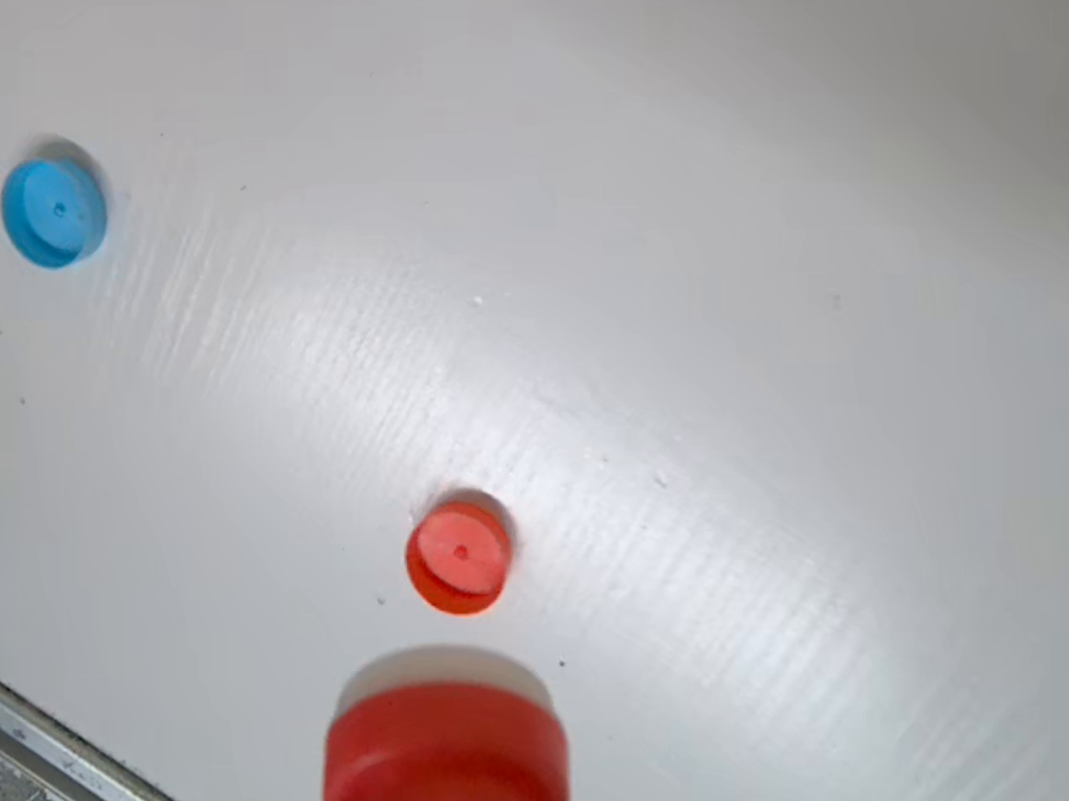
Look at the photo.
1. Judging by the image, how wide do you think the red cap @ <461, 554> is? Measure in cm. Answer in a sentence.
To grasp the red cap @ <461, 554>, the gripper must open about 2.6 cm.
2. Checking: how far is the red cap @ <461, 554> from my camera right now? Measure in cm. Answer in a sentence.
The red cap @ <461, 554> appears at a camera distance of 23.6 cm.
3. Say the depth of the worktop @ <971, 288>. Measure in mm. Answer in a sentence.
The worktop @ <971, 288> has a depth from the camera of 192 mm.
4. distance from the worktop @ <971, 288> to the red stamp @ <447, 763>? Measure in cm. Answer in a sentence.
The direct distance between the worktop @ <971, 288> and the red stamp @ <447, 763> works out to 15.5 cm.
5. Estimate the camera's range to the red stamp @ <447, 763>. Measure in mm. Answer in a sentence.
In this image, the depth of the red stamp @ <447, 763> is roughly 95 mm.
